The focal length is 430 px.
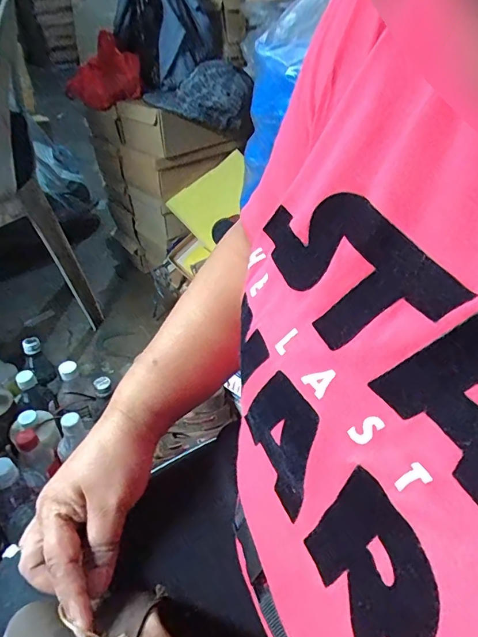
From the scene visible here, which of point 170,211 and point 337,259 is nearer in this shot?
point 337,259

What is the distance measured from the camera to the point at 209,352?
1.101 ft

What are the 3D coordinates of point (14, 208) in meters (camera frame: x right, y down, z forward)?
(-0.464, -0.226, 0.882)

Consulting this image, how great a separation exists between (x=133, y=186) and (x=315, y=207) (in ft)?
3.52

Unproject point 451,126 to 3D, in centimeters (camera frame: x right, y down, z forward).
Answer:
(7.9, -7.2, 15.9)

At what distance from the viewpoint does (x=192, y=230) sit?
1.09m

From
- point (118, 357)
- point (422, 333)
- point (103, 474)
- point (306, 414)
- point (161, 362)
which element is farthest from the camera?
point (118, 357)

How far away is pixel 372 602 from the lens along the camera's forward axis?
14.3cm

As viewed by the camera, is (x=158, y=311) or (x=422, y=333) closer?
(x=422, y=333)

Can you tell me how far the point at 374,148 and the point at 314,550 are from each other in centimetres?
16.9

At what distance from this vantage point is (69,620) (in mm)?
253

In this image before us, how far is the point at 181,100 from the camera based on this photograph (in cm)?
94.7

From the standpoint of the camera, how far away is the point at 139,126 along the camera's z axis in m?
1.08

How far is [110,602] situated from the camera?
27.9 centimetres

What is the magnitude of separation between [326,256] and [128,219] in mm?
1148

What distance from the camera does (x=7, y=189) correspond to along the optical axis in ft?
2.78

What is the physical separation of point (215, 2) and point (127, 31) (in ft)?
0.86

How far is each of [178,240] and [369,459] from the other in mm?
1000

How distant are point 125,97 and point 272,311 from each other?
100.9 centimetres

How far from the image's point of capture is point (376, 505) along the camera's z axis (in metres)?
0.15

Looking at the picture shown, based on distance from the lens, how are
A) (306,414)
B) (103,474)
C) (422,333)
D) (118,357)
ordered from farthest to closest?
(118,357), (103,474), (306,414), (422,333)

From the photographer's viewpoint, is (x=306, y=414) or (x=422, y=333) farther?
(x=306, y=414)

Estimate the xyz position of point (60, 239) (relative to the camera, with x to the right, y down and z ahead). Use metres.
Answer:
(-0.455, -0.200, 1.087)
